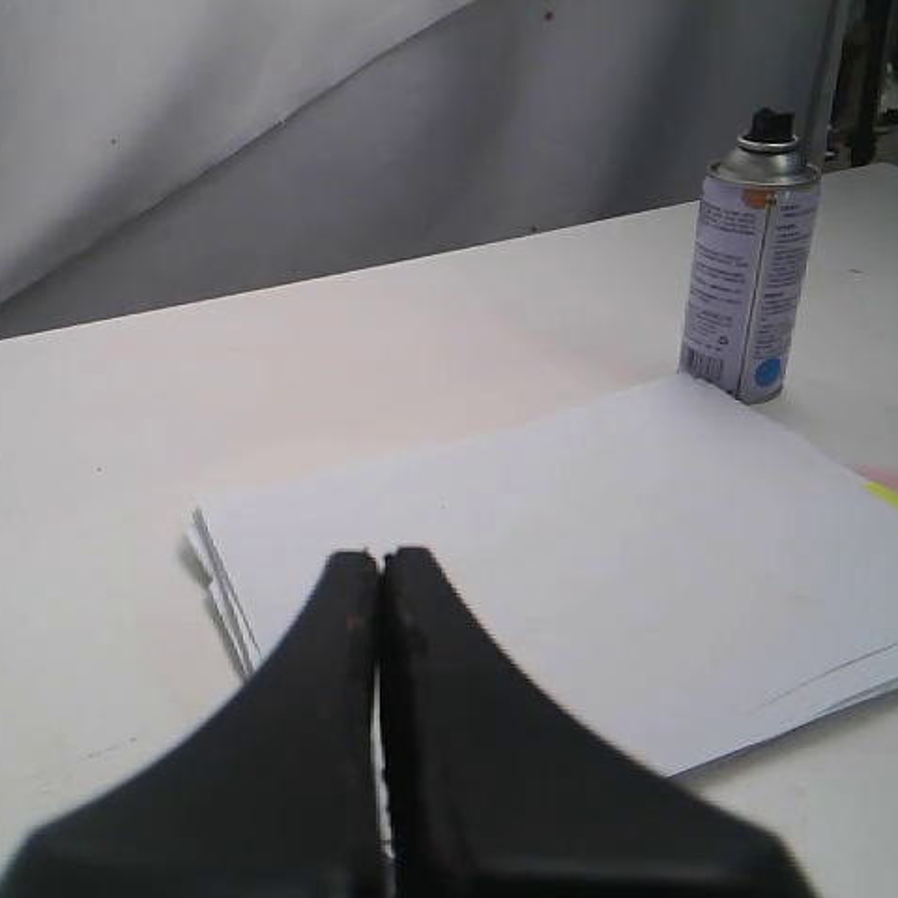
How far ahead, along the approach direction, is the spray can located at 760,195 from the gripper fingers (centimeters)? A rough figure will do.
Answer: roughly 40 cm
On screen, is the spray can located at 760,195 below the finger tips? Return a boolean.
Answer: false
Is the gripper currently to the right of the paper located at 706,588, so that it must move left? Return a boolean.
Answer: false
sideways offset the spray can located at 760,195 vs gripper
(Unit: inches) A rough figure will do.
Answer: 8 in right
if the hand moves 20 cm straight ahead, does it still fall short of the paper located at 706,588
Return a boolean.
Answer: true
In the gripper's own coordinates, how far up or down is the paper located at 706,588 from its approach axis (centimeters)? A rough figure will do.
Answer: 14 cm down
